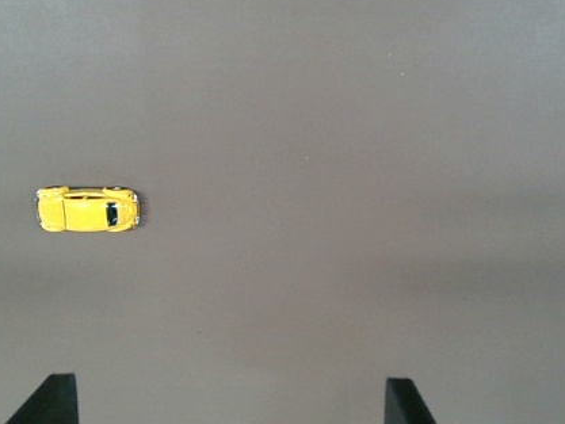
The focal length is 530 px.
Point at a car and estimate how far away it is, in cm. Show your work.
Location: (88, 209)
Opposite edges: (37, 209), (140, 209)
Span in the image = 140 - 37 = 103 px
Real span ≈ 10.7 cm
Depth = focal length * real span / span in the image = 530 * 10.7 / 103 = 55.1 cm
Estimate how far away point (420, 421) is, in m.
0.12
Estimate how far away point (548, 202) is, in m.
0.55
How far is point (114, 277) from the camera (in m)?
0.58
